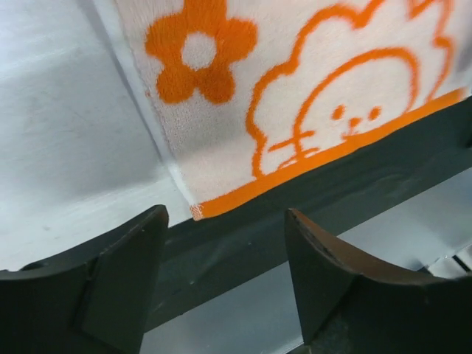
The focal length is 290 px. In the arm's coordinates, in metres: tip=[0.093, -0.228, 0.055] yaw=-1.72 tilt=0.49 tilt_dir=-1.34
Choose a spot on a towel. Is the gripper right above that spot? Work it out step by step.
Towel: at (295, 74)
Where the gripper would land: (199, 171)
Error right in the picture ≈ 0.058 m
Error up in the picture ≈ 0.050 m
Picture right, in the arm's axes = (cos(yaw), sin(yaw)) = (cos(-1.72), sin(-1.72)) = (-0.149, -0.989)
Picture up, in the arm's axes = (-sin(yaw), cos(yaw)) = (0.989, -0.149)
Move = error right * picture right + error up * picture up = 0.058 * (-0.149, -0.989) + 0.050 * (0.989, -0.149) = (0.041, -0.065) m
Goal = tip + move = (0.093, -0.228) + (0.041, -0.065) = (0.134, -0.293) m
Length of the move = sqrt(0.041^2 + (-0.065)^2) = 0.077 m
Lined up (within 0.02 m)? 0.077 >= 0.02, so no
